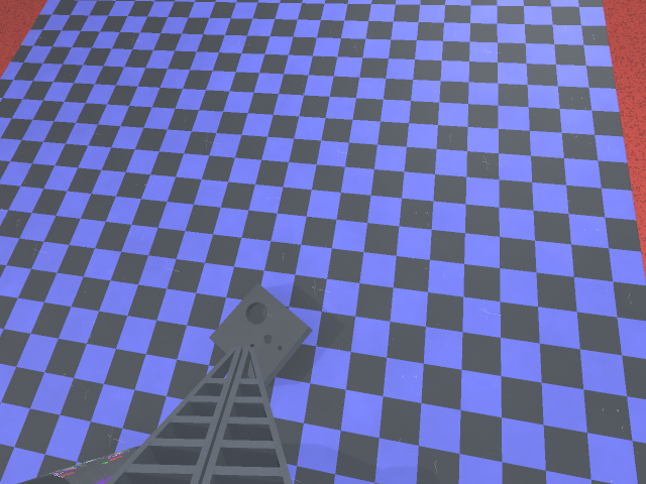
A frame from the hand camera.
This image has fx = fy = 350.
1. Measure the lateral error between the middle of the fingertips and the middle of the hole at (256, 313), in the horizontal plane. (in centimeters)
8.6cm
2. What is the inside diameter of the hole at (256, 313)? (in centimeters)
2.4cm
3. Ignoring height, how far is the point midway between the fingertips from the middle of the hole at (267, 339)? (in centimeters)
5.9cm
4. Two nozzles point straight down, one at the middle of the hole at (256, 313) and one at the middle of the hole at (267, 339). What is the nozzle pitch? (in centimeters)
3.1cm
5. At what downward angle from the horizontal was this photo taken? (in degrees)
68 degrees
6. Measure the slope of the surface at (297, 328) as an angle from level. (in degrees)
0 degrees
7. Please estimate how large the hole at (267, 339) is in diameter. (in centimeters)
1.0cm
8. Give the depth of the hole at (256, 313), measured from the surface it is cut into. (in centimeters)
1.2cm
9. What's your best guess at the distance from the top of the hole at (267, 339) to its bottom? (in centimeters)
0.5cm
